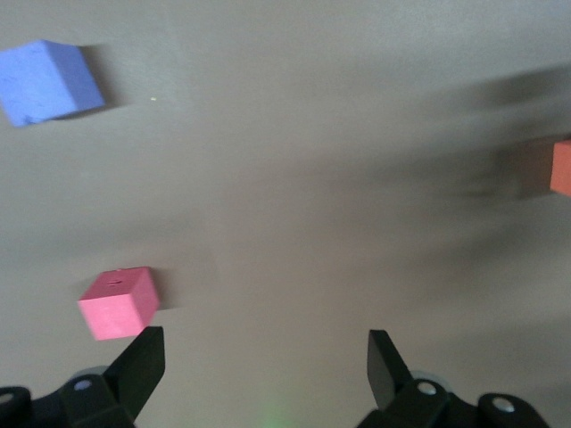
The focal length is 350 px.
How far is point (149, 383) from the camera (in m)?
0.137
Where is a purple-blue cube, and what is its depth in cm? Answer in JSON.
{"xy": [45, 82], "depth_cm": 30.0}
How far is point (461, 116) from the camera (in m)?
0.389
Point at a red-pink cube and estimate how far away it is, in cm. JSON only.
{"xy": [119, 302], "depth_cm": 39.3}
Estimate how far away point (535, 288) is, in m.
0.487
